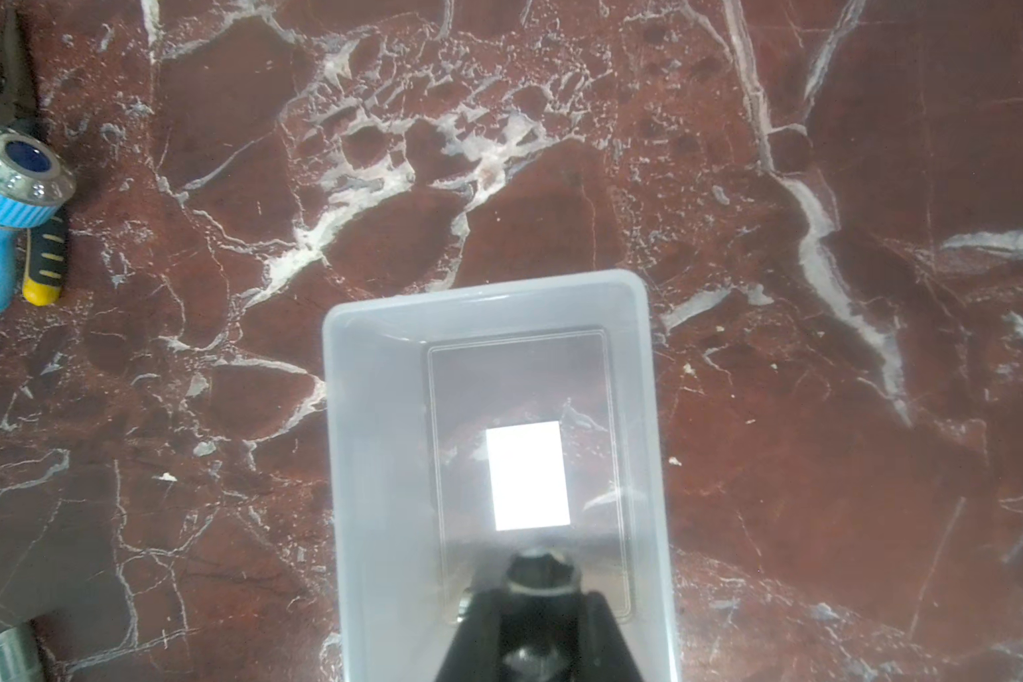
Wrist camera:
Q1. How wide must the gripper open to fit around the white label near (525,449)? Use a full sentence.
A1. The real-world width of the white label near (525,449) is close to 0.035 metres.

